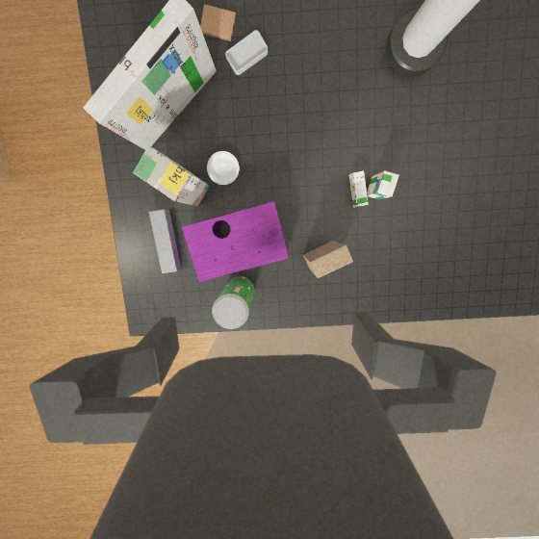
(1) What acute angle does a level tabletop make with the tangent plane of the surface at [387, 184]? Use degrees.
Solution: 1
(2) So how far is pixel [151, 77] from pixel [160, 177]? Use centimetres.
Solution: 12.5
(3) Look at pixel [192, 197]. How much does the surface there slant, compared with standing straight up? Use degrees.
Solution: 0
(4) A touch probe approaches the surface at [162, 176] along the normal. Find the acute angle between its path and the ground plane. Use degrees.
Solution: 90
